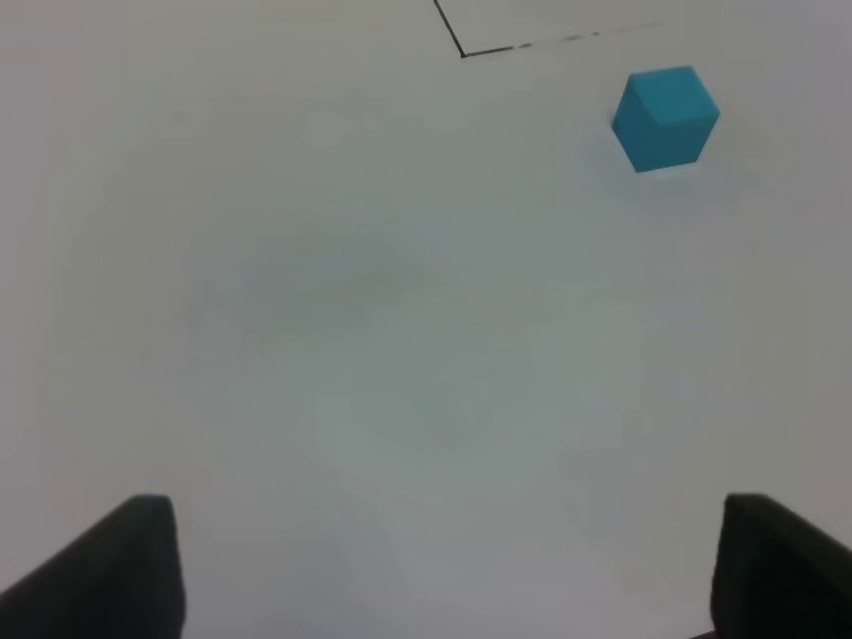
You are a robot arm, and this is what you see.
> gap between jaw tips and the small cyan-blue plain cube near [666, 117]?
0.365 meters.
